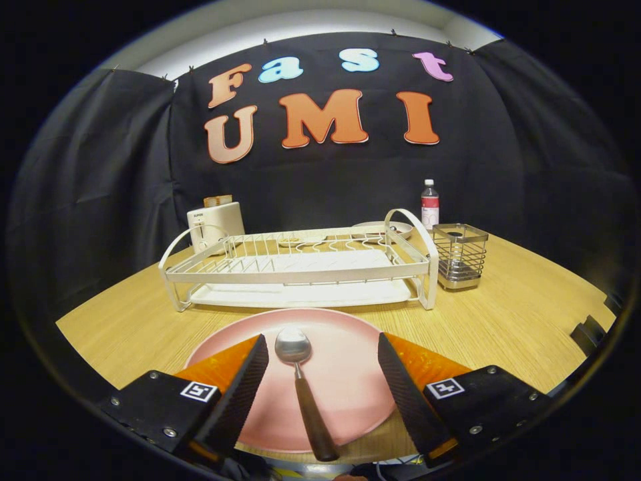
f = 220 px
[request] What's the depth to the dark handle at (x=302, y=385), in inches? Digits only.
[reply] 5.8
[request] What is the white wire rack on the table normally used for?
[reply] Drying dishes
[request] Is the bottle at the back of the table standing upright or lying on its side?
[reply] Standing upright
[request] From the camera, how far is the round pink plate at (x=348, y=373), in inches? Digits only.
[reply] 6.5
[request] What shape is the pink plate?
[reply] Round
